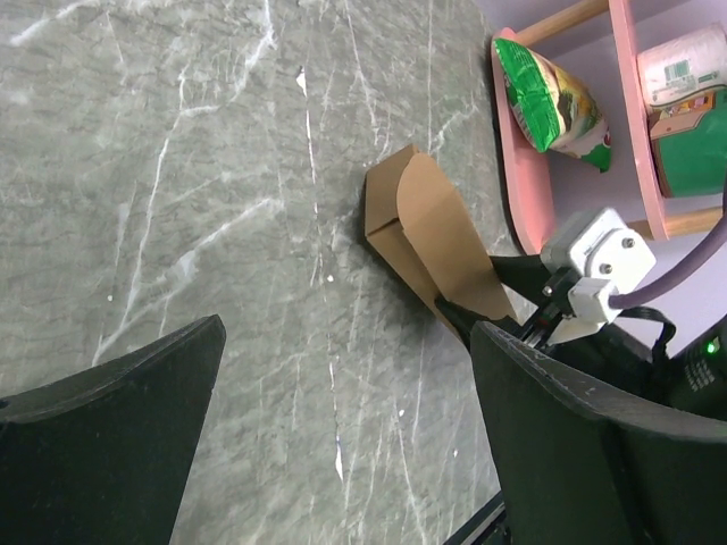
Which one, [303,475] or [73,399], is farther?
[303,475]

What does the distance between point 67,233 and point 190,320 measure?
7.7 centimetres

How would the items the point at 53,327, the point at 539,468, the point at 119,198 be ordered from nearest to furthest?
the point at 539,468
the point at 53,327
the point at 119,198

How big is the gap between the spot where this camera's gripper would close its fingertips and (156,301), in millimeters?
141

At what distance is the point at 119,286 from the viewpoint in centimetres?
22.7

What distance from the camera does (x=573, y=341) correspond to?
286 millimetres

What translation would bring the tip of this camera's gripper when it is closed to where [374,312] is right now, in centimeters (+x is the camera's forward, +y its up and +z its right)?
(24.0, -1.5, 1.7)

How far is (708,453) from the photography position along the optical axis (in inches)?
1.84

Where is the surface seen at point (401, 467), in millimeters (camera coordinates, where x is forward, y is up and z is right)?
(388, -168, 35)

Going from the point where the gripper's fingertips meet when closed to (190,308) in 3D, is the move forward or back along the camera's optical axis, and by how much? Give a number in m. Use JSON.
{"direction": "forward", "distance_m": 0.107}

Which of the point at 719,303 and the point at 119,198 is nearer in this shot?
the point at 119,198

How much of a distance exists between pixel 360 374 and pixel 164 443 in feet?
0.862

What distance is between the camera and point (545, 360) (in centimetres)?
10.8

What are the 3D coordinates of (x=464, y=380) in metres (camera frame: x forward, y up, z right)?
(0.497, -0.118, 0.114)

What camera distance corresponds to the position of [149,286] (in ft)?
0.785

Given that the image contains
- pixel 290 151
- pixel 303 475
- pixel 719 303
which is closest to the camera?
pixel 303 475

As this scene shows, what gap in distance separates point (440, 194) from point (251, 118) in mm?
156

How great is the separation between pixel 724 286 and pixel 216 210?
78.1 centimetres

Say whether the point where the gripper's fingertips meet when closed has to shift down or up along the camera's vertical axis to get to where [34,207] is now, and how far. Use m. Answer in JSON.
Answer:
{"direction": "up", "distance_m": 0.049}

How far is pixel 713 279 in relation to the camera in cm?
69.9

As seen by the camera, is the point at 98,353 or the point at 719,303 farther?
the point at 719,303

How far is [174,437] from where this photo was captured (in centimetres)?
11.3

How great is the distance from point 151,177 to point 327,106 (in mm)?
181

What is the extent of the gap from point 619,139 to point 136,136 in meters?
0.803

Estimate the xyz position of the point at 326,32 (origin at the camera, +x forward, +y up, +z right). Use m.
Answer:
(0.392, 0.216, -0.031)

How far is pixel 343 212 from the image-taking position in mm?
376

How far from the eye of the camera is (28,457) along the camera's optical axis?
0.065 meters
